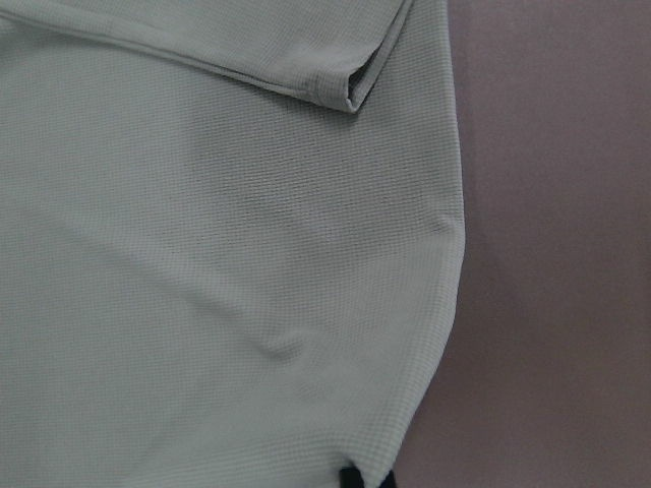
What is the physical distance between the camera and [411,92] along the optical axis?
24.3 centimetres

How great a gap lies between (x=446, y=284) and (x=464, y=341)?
32mm

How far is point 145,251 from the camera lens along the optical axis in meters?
0.256

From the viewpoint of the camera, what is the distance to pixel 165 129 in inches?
10.20

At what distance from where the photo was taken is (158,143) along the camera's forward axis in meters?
0.259

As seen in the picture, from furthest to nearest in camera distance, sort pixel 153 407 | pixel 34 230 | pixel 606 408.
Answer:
pixel 34 230
pixel 153 407
pixel 606 408

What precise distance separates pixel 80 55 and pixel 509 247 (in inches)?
10.27

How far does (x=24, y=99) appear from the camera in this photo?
279mm

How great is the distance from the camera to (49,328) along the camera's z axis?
0.881 feet

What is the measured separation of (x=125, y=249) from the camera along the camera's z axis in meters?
0.259

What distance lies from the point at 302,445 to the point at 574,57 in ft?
0.713

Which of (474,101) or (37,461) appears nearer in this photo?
(474,101)

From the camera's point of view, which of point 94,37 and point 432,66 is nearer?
point 432,66

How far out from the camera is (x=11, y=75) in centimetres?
28.1

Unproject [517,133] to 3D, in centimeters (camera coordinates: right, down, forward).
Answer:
(9.4, -5.4, 23.2)

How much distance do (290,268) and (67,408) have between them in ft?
0.488

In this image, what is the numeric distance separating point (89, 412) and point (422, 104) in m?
0.245

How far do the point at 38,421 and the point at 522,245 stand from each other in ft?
0.917

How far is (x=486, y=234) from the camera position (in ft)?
0.762

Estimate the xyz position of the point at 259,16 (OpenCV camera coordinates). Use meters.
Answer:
(-0.037, -0.123, 0.257)

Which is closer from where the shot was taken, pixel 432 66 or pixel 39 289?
pixel 432 66

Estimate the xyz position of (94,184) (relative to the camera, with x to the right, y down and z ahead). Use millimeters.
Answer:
(-132, -33, 267)

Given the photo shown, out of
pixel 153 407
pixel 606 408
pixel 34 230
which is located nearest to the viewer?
pixel 606 408
